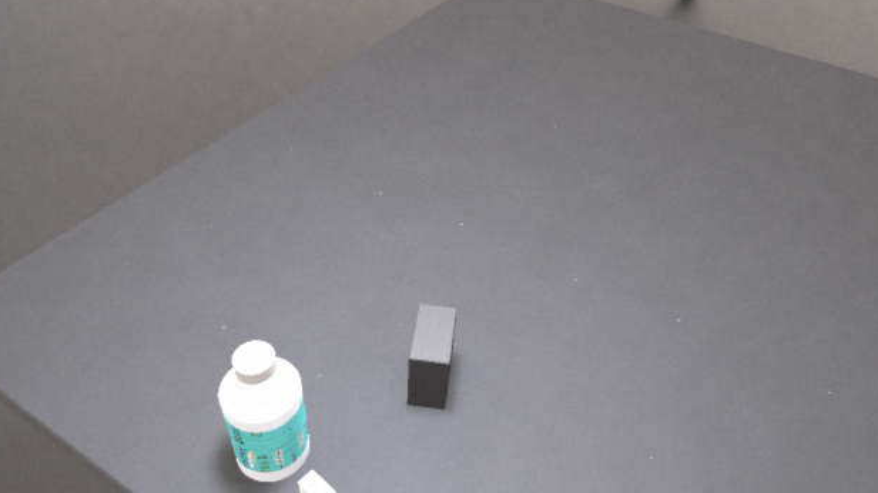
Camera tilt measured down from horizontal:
43 degrees
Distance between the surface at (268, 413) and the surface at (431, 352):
14.4cm
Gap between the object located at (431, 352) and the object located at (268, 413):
9.1cm
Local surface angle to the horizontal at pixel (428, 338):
0 degrees
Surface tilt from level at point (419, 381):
90 degrees
